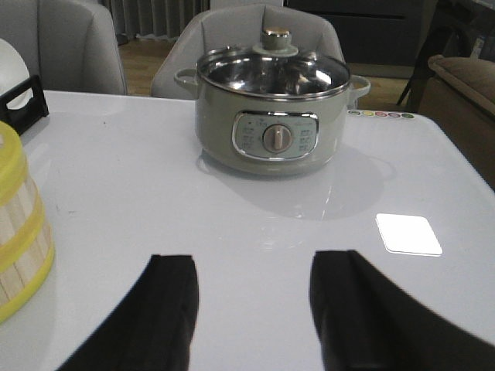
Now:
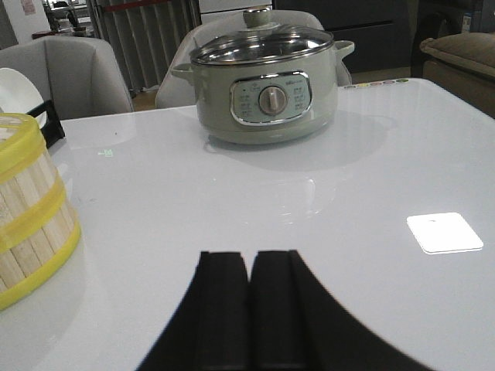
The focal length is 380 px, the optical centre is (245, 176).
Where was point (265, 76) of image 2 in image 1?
[274, 113]
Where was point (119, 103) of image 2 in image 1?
[111, 79]
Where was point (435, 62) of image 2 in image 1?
[440, 81]
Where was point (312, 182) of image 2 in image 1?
[302, 235]
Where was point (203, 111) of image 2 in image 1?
[201, 128]
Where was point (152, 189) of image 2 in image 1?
[136, 210]
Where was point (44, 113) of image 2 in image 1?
[29, 89]
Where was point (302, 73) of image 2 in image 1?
[312, 116]
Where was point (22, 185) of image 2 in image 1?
out of view
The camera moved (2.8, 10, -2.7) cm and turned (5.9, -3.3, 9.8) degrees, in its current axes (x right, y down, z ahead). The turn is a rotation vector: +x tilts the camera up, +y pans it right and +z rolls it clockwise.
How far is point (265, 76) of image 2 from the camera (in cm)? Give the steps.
Match in image 1: (274, 113)
Lens distortion: small
Without the rotation = (274, 113) rotated by (-5.9, 3.3, -9.8) degrees = (288, 146)
Parallax in y = 146 − 76 = 70 px
Pixels from centre = 146 − 176 = -30 px
Depth = (focal length × move down − pixels from centre × move ahead) / parallax = (380 × 10 − (-30) × (-2.7)) / 70 = (3800 − 81) / 70 = 3719 / 70 = 53.1 cm
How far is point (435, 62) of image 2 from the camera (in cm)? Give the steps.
Match in image 1: (440, 81)
Lens distortion: small
Without the rotation = (440, 81) rotated by (-5.9, 3.3, -9.8) degrees = (447, 86)
Parallax in y = 86 − 62 = 24 px
Pixels from centre = 86 − 176 = -90 px
Depth = (focal length × move down − pixels from centre × move ahead) / parallax = (380 × 10 − (-90) × (-2.7)) / 24 = (3800 − 243) / 24 = 3557 / 24 = 148.2 cm
